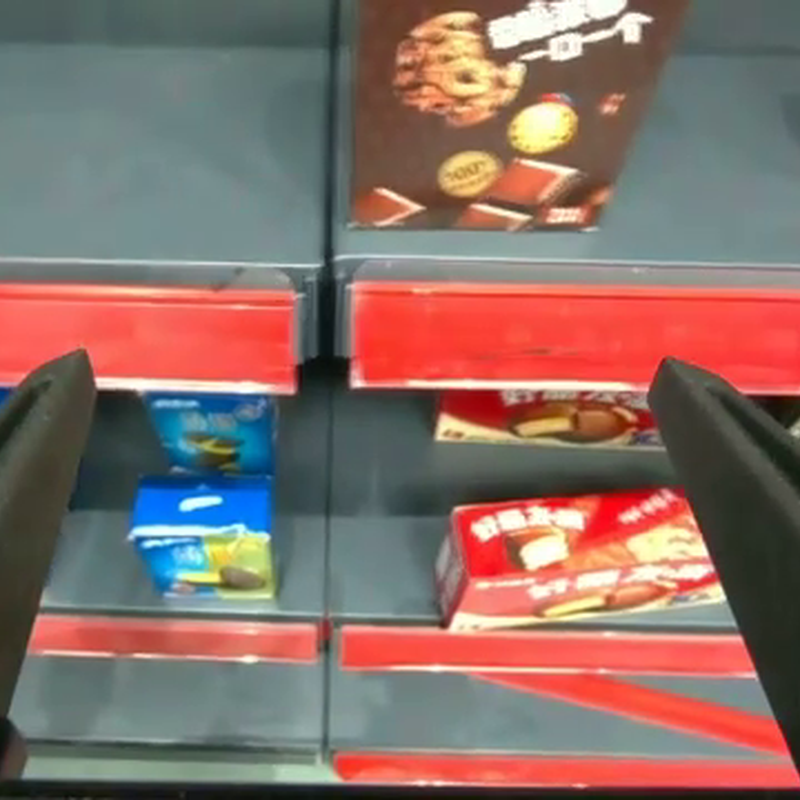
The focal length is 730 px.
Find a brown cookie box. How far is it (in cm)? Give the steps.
Location: (510, 112)
Edges: (354, 115), (641, 115)
Apparent size = 641 - 354 = 287 px
True size ≈ 8.9 cm
Depth = focal length · true size / apparent size = 730 · 8.9 / 287 = 22.6 cm
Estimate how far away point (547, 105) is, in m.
0.225
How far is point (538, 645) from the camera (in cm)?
59.9
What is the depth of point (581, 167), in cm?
24.4
